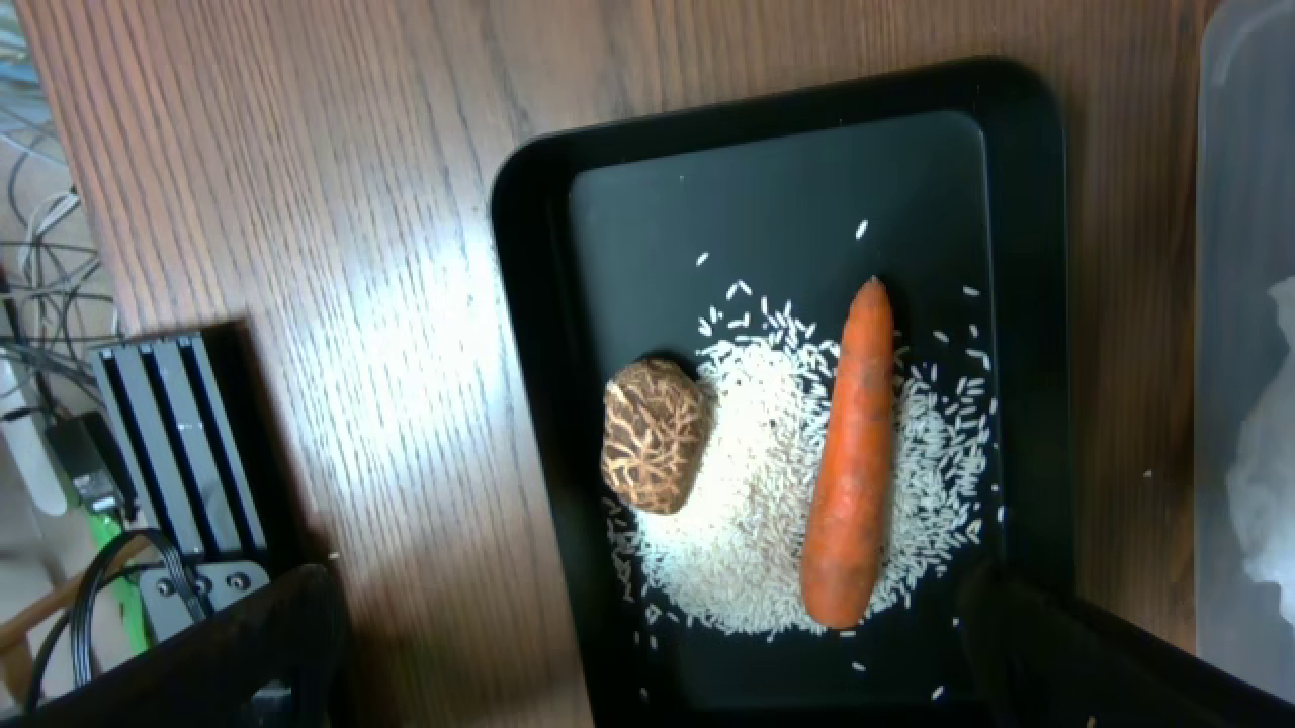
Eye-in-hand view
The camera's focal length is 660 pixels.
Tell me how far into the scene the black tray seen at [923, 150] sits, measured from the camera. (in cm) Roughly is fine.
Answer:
24 cm.
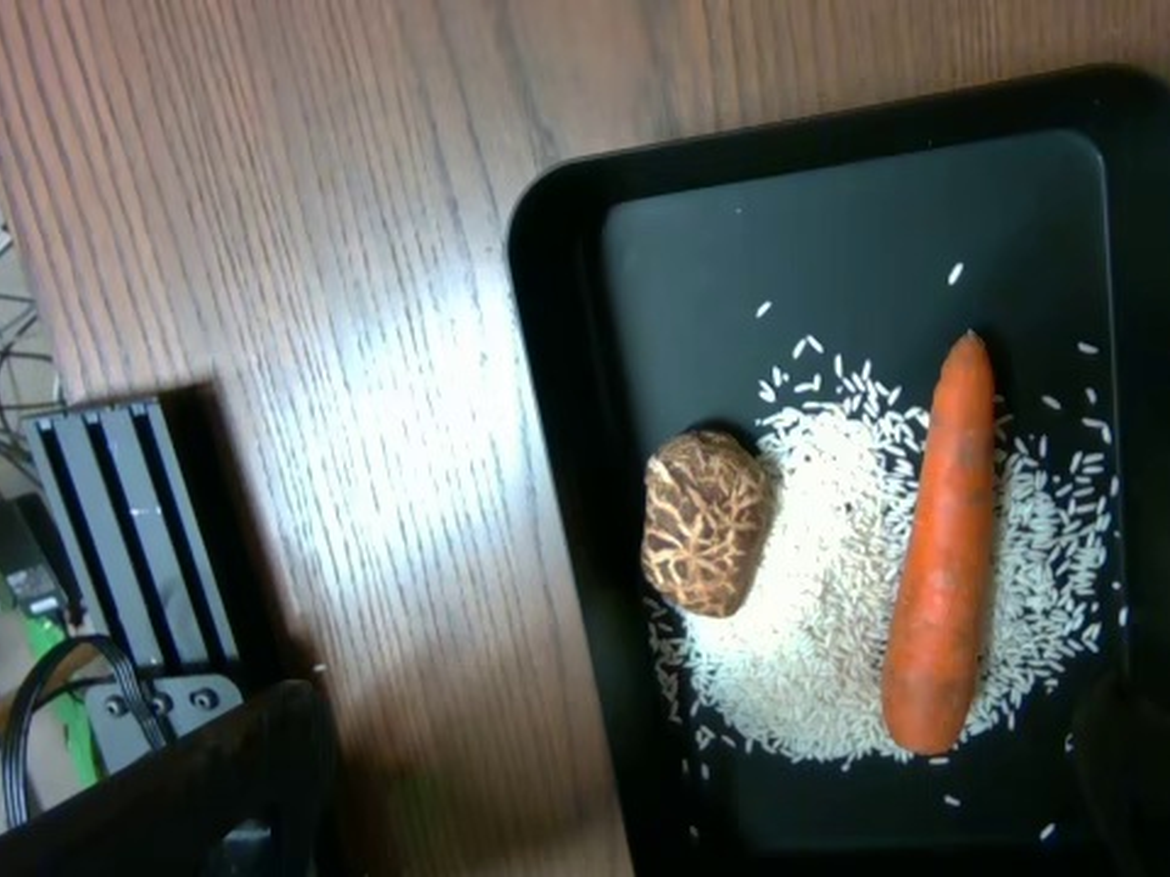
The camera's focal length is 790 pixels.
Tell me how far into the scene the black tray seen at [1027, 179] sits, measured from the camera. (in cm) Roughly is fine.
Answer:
24 cm.
